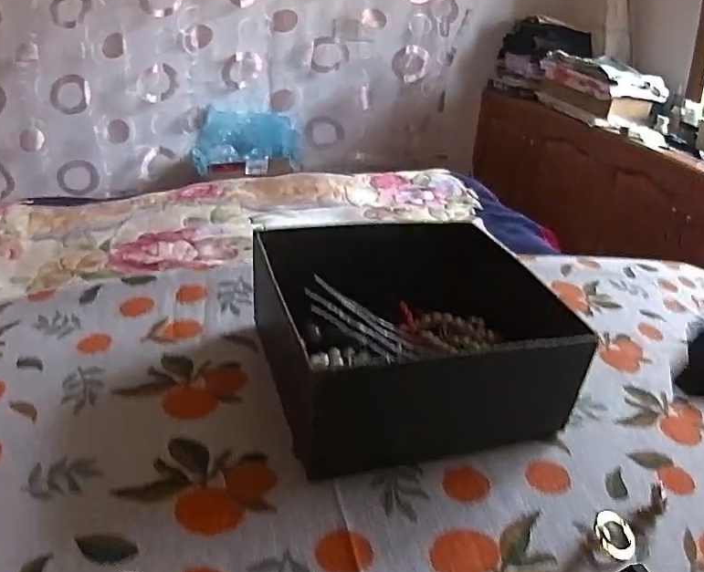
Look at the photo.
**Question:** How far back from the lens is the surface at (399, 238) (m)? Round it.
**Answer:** The camera depth at the surface at (399, 238) is 0.31 metres.

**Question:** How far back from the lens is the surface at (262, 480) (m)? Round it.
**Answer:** The camera depth at the surface at (262, 480) is 0.21 metres.

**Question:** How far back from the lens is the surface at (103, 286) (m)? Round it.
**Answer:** The camera depth at the surface at (103, 286) is 0.34 metres.

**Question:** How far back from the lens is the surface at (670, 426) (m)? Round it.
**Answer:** The camera depth at the surface at (670, 426) is 0.26 metres.

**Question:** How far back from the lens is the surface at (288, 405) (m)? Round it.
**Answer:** The camera depth at the surface at (288, 405) is 0.24 metres.

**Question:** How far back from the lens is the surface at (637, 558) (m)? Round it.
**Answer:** The camera depth at the surface at (637, 558) is 0.18 metres.

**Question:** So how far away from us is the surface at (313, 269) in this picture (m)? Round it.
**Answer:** From the look of it, the surface at (313, 269) is 0.30 metres from the camera.

